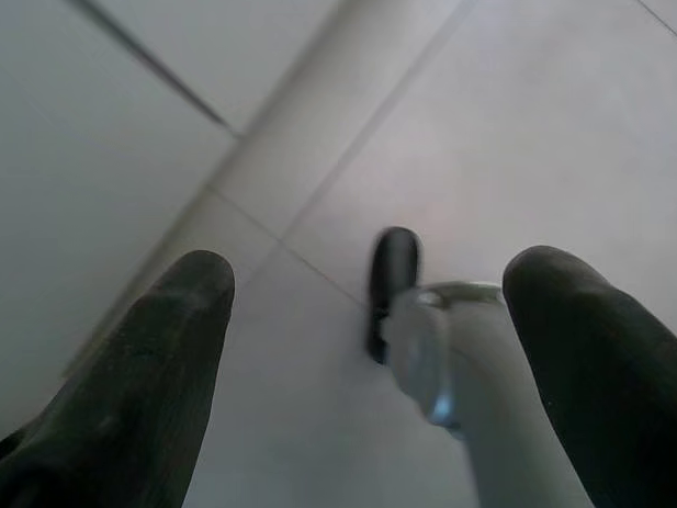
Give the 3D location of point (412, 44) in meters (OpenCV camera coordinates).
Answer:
(0.101, -0.289, 0.613)

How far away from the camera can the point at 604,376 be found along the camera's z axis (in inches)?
2.70

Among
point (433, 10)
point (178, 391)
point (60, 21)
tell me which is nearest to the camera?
point (178, 391)

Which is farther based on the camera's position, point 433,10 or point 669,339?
point 433,10

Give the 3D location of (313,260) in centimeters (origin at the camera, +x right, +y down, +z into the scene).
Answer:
(-3.6, 0.9, 63.6)

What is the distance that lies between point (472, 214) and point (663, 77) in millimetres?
329

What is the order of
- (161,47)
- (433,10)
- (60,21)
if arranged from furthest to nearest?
(433,10), (161,47), (60,21)

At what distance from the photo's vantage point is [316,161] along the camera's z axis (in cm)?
62.5

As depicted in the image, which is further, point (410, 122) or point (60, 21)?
point (410, 122)

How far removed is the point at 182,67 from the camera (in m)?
0.365

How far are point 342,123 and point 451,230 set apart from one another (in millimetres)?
213

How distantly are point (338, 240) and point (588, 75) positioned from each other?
1.374 feet

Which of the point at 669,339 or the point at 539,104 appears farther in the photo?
the point at 539,104

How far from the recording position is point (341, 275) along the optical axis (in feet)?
2.081

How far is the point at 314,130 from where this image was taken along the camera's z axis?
622 millimetres

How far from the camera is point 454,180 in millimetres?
623

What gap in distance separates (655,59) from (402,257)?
17.75 inches

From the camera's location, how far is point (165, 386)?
62mm

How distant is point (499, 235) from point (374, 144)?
21.7 centimetres

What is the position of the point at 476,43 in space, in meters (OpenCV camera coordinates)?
(0.191, -0.291, 0.614)

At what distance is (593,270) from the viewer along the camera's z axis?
0.090m

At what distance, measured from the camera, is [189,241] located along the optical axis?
2.101 ft

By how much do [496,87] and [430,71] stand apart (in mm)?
94
